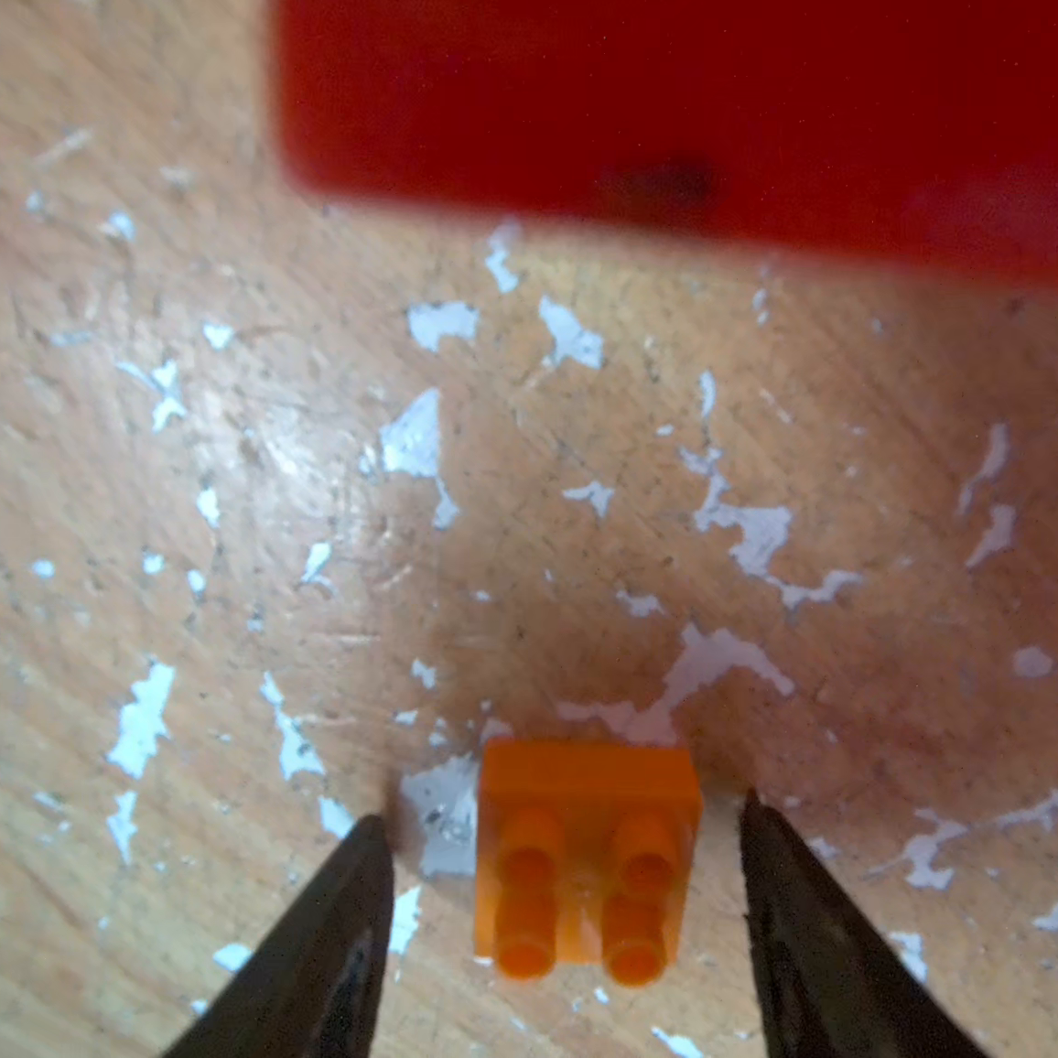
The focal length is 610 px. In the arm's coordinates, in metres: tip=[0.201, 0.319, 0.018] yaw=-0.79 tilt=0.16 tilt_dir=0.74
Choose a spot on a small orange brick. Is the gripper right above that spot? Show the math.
Small orange brick: pixel (588, 861)
Going straight down, the gripper lands at: (572, 845)
Gap right in the picture: about 0.002 m
Gap up in the picture: about 0.004 m
Picture right, in the arm's axes = (cos(yaw), sin(yaw)) = (cos(-0.79), sin(-0.79)) = (0.704, -0.710)
Picture up, in the arm's axes = (-sin(yaw), cos(yaw)) = (0.710, 0.704)
Move = gap right * picture right + gap up * picture up = 0.002 * (0.704, -0.710) + 0.004 * (0.710, 0.704) = (0.004, 0.001) m
Target = tip + move = (0.201, 0.319) + (0.004, 0.001) = (0.205, 0.320) m
Distance to move = sqrt(0.004^2 + 0.001^2) = 0.004 m
Lined up (within 0.02 m)? 0.004 < 0.02, so yes
